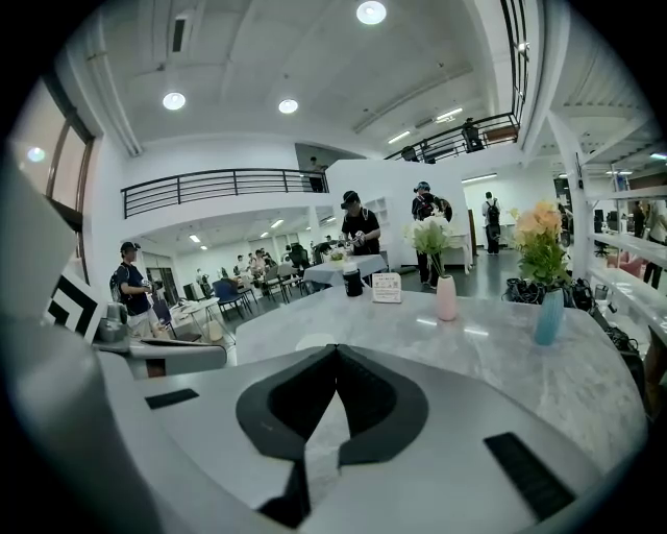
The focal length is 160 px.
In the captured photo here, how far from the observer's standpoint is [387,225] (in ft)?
12.10

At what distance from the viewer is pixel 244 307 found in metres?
3.32

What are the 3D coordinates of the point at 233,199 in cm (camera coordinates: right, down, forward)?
(-260.6, -176.2, 338.6)

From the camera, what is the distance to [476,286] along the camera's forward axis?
191.0 centimetres

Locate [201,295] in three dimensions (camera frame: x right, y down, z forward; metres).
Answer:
(-4.136, 0.809, 3.918)

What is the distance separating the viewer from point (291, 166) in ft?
14.30

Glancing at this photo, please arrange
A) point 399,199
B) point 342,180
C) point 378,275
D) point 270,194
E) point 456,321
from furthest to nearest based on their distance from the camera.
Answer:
point 342,180, point 270,194, point 399,199, point 378,275, point 456,321

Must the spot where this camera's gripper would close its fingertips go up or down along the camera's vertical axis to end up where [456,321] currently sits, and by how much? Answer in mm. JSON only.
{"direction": "down", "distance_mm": 94}

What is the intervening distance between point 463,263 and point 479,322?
119.73 inches

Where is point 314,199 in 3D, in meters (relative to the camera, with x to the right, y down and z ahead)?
(-0.717, -2.198, 4.709)

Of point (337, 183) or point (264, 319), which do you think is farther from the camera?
point (337, 183)

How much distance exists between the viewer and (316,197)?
15.550 ft

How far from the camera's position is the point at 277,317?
0.67 metres

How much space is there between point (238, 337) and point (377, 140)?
7.57 meters

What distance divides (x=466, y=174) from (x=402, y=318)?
492.0 cm

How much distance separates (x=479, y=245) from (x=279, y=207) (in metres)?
5.88

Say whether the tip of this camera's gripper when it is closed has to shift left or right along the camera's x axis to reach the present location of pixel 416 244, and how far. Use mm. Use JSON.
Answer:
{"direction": "right", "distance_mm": 221}

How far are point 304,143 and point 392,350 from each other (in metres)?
6.30

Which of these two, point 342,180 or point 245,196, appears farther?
point 342,180

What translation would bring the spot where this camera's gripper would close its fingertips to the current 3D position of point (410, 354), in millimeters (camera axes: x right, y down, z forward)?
(173, 139, 207)

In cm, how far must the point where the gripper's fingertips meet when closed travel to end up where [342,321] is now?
44.9

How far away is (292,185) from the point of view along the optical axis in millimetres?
4355

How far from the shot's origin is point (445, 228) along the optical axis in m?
0.35

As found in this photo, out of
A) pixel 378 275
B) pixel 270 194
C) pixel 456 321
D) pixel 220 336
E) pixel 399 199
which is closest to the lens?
pixel 456 321

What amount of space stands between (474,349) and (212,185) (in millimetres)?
4974

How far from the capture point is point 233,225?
161.85 inches

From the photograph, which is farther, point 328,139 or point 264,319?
point 328,139
